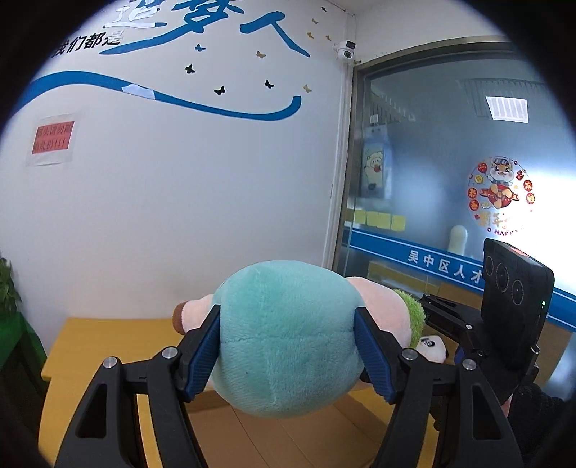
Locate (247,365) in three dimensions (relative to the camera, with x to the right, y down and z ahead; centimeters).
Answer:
(-1.9, 5.2, 9.0)

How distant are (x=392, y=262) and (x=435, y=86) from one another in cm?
90.7

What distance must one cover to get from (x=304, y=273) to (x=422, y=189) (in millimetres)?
943

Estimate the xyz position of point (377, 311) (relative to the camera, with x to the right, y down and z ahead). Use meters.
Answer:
(0.057, 0.040, 0.132)

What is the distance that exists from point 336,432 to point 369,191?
105.3 centimetres

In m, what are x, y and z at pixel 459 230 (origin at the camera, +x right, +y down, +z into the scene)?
(0.662, -0.074, 0.677)

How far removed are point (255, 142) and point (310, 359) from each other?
0.92 m

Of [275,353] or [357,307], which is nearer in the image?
[275,353]

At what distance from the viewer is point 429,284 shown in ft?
2.59

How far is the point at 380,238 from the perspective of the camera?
101.2 centimetres

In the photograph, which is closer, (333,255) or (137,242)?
(137,242)

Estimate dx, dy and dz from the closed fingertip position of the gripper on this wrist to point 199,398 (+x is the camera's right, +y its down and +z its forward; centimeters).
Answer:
(-21.5, 32.1, 28.1)

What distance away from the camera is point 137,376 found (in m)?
0.06

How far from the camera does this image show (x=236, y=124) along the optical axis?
783 millimetres

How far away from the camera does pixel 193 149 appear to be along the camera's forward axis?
72.8cm

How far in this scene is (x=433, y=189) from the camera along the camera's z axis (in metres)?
0.77

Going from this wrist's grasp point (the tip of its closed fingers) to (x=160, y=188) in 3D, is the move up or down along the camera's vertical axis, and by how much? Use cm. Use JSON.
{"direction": "up", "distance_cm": 26.6}

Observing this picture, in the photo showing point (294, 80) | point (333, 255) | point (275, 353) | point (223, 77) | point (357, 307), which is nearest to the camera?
point (275, 353)

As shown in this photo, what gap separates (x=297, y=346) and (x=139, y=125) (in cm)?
90.7

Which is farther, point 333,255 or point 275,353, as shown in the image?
point 333,255

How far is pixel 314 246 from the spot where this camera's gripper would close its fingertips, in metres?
1.01

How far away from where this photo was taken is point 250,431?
391mm

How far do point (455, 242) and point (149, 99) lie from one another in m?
1.31

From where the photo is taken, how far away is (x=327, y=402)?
96 millimetres

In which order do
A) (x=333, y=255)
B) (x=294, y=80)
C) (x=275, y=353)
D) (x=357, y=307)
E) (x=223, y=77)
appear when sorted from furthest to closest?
(x=333, y=255), (x=294, y=80), (x=223, y=77), (x=357, y=307), (x=275, y=353)

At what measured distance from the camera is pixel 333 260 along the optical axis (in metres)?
1.21

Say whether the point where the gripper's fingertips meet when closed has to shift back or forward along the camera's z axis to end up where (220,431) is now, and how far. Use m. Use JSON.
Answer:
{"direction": "forward", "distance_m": 0.241}
